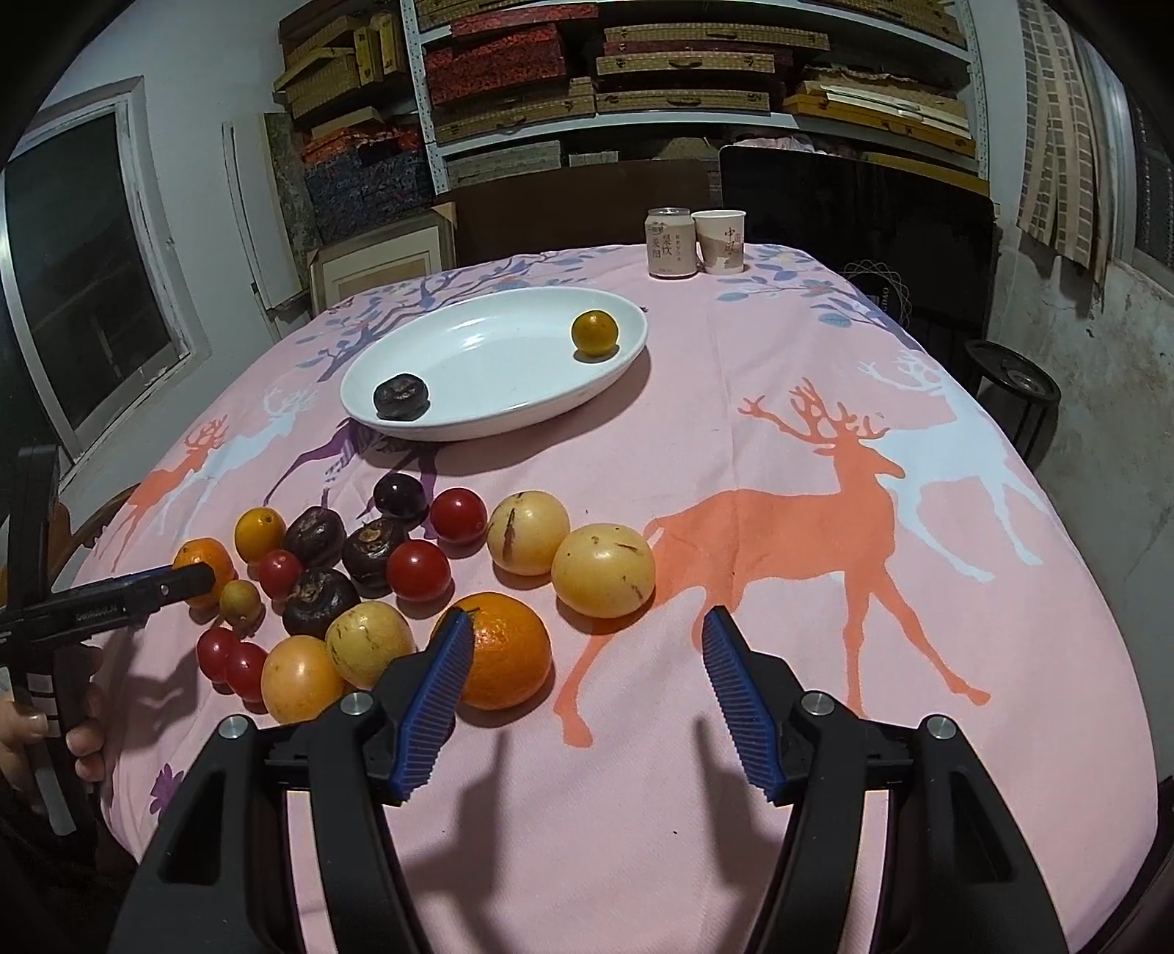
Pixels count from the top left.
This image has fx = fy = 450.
Question: When a scanner sweeps this picture from top to bottom, does it reach the pale yellow fruit seen at (605,568) earlier than the paper cup seen at (723,227)?
a: yes
b: no
Answer: b

Question: In a re-render with exponential distance fog, which would show weaker contrast, the paper cup seen at (723,227) or the pale yellow fruit seen at (605,568)?
a: the pale yellow fruit
b: the paper cup
Answer: b

